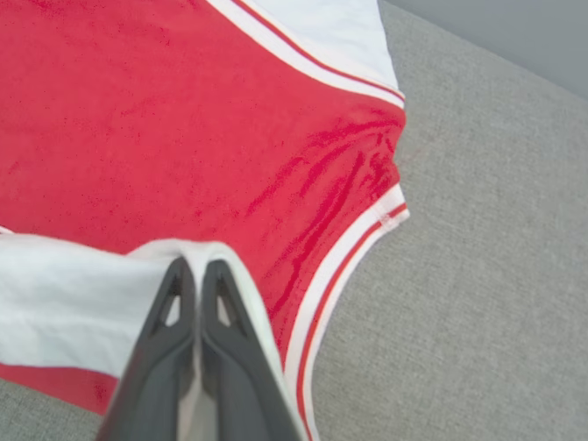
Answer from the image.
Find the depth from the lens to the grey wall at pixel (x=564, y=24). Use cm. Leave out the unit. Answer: 53.9
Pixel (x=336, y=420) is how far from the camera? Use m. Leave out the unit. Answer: 0.208
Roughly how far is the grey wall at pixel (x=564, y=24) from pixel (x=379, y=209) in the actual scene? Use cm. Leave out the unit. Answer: 44.3
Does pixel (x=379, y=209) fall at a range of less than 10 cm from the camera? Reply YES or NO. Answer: NO
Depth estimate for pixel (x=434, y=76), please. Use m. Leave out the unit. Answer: 0.300
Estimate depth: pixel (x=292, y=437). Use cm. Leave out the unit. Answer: 6.0
